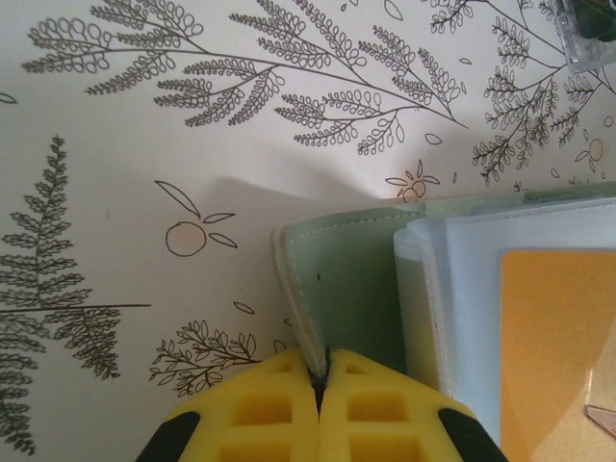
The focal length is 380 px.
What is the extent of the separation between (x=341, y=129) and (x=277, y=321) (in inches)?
2.05

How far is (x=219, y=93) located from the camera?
0.274 feet

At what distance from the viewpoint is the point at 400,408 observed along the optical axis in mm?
67

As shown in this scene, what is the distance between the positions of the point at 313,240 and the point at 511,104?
0.086 meters

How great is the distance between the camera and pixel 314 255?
94 millimetres

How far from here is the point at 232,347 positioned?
0.090 meters

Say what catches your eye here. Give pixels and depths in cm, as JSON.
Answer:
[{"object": "orange card", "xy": [558, 356], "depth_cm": 8.2}, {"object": "card holder", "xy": [346, 279], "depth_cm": 9.8}]

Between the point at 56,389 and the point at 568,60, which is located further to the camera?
the point at 568,60

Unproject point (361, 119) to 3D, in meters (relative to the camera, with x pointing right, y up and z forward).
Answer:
(0.013, 0.030, 0.100)

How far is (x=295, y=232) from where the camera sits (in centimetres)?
9.3

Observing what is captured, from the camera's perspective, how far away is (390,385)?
0.233 ft

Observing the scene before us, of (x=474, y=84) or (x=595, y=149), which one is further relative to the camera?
(x=595, y=149)

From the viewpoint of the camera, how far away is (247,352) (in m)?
0.092

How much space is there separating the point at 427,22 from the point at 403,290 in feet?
0.252

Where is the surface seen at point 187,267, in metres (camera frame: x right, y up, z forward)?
(-0.028, -0.008, 0.084)

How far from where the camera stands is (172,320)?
8.3 cm

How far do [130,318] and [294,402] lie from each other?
3.9 centimetres

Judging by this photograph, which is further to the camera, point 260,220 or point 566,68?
point 566,68
